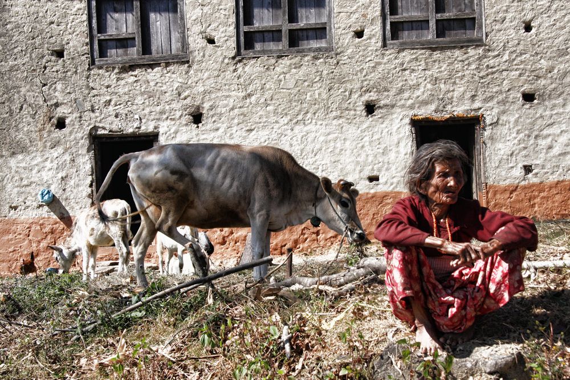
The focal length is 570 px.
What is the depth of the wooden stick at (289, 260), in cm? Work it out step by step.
Edges: (289, 247), (288, 277)
Actual span ≈ 31.7 cm
Span in the image = √((289 - 288)² + (277 - 247)²) = 30 px
Distance = focal length · actual span / span in the image = 570 · 31.7 / 30 = 602.3 cm
